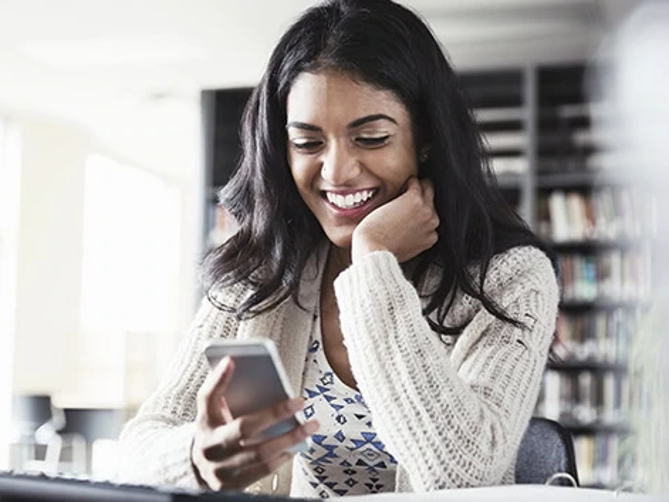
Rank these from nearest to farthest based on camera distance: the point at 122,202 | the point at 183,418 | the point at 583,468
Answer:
the point at 183,418 → the point at 583,468 → the point at 122,202

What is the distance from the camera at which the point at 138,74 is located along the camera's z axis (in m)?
6.30

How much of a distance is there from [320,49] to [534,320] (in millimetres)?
456

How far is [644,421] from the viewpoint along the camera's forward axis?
2.82m

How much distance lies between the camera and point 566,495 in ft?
2.43

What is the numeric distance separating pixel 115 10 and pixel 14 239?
2475 mm

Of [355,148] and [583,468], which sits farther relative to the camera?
[583,468]

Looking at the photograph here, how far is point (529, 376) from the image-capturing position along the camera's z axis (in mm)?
1138

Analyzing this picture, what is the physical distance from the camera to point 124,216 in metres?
8.62

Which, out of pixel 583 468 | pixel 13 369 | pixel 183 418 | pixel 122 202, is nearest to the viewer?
pixel 183 418

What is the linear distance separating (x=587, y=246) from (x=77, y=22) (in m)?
2.90

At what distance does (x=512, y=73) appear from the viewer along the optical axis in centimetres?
522

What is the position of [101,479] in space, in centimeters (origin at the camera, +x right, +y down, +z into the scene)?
(-15, 14, 64)

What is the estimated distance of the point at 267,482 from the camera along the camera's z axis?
49.3 inches

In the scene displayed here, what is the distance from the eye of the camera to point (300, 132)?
1319 mm

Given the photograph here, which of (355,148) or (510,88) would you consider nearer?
(355,148)

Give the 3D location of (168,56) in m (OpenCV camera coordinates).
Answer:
(-0.98, -1.14, 5.93)

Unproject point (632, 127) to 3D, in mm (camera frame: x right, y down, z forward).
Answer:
(259, -107, 874)

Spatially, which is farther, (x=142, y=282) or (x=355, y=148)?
(x=142, y=282)

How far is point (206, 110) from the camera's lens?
557 cm

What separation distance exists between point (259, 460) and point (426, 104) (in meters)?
0.67

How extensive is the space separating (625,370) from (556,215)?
0.81 metres

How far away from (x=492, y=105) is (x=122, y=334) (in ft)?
13.3
